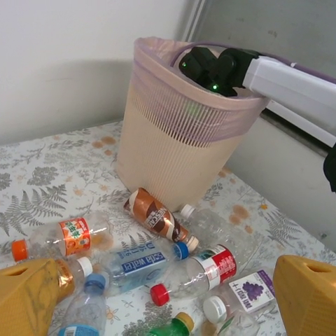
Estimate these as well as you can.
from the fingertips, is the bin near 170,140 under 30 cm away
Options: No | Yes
No
